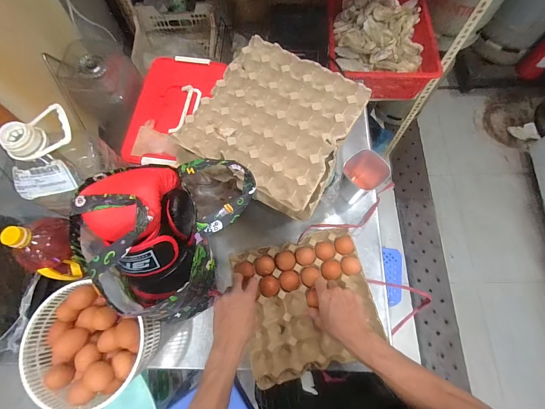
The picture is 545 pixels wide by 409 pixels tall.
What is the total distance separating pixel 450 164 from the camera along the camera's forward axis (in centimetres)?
155.3

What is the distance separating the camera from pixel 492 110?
172.5cm

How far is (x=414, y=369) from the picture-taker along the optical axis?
15.97 inches

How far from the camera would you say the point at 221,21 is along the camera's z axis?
111.2 cm

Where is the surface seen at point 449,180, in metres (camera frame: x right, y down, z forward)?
(0.973, -0.131, 1.535)

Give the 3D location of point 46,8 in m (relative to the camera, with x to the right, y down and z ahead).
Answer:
(-0.467, -0.405, 0.581)

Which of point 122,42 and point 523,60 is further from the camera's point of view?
point 523,60

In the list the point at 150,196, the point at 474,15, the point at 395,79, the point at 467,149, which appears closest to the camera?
the point at 150,196

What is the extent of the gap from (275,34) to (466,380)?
1.716 metres

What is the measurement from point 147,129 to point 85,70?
0.181 m

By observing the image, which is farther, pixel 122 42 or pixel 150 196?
pixel 122 42

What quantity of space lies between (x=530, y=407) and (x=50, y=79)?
204.9cm

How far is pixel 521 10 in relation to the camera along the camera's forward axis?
53.66 inches

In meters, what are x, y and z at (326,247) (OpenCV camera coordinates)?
(0.126, 0.101, 0.647)

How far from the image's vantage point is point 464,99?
1.734m

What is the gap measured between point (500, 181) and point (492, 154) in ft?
0.560

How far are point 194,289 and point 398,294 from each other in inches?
38.55

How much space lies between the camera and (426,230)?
1.454 meters

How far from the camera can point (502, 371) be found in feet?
4.151

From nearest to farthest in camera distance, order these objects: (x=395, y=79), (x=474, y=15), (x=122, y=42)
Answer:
(x=474, y=15), (x=395, y=79), (x=122, y=42)

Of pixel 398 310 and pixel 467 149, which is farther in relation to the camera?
pixel 467 149

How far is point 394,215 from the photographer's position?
150.9cm

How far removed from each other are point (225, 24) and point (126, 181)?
953 mm
